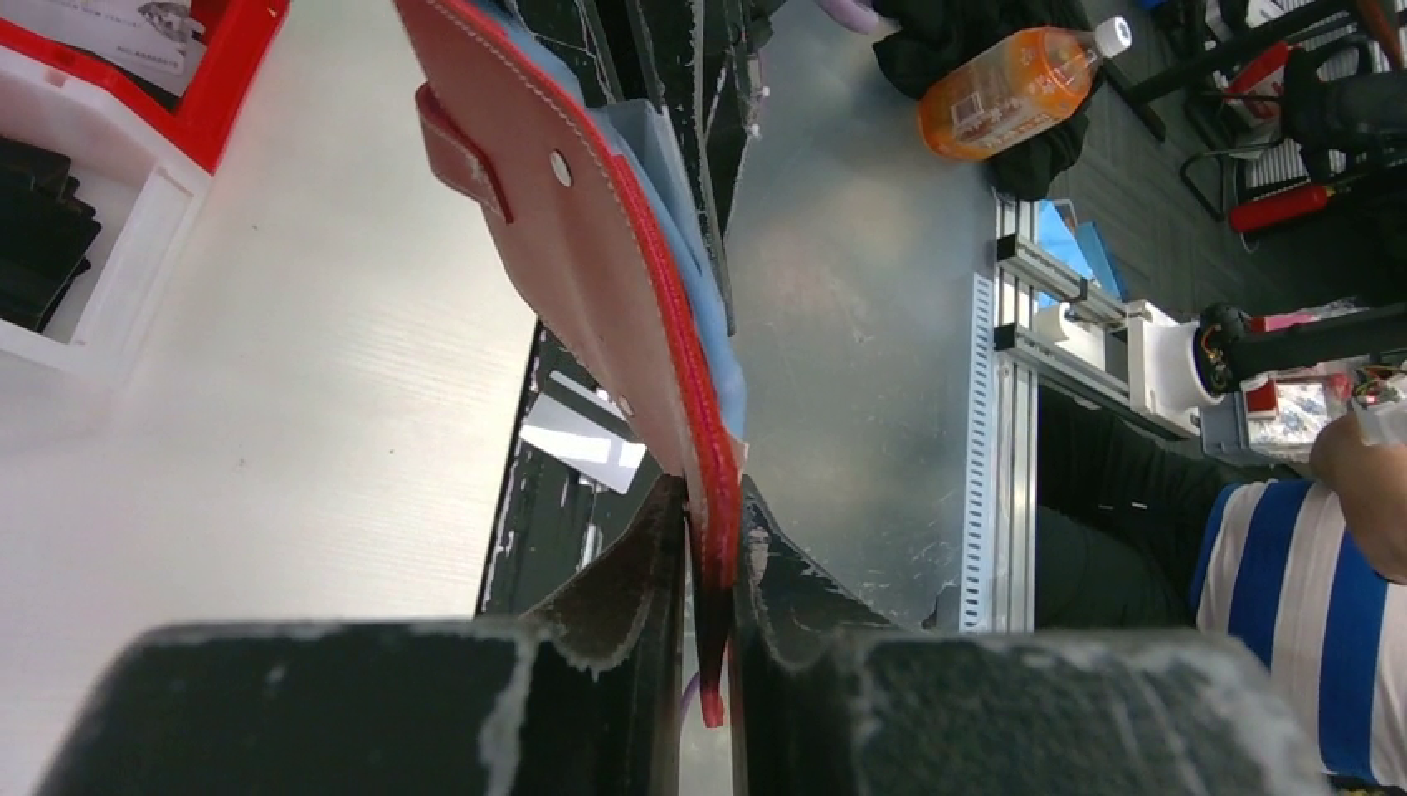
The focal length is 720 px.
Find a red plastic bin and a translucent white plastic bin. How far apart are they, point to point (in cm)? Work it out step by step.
Red plastic bin: at (198, 136), depth ≈ 36.4 cm
Translucent white plastic bin: at (143, 183), depth ≈ 36.2 cm
Difference across the image ≈ 3.6 cm
Depth difference = 36.4 - 36.2 = 0.2 cm
Straight-line distance = sqrt(difference across the image^2 + depth difference^2) = sqrt(3.6^2 + 0.2^2) = 3.6 cm
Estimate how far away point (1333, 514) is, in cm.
83.9
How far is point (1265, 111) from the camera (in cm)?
378.2
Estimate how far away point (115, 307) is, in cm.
33.4
